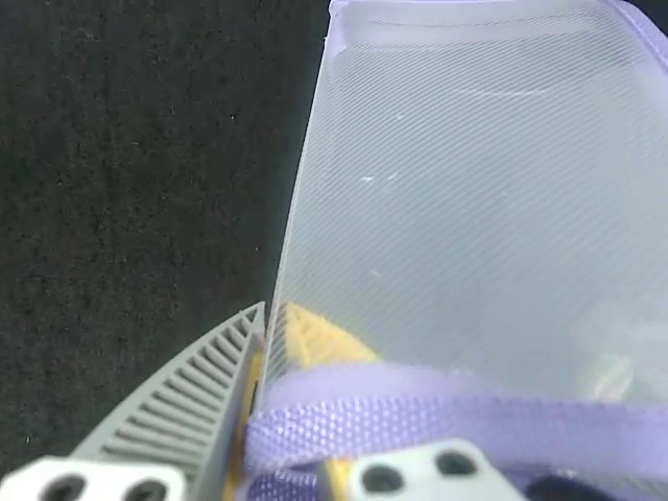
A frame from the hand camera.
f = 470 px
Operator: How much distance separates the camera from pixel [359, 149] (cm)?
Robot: 21.2 cm.
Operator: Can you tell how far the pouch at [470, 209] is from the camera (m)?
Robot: 0.210 m.
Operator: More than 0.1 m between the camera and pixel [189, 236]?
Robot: Yes.
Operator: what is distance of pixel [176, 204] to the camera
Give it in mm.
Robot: 234 mm.
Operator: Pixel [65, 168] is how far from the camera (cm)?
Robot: 23.1 cm.
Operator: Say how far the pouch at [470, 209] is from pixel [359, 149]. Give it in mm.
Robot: 56 mm.
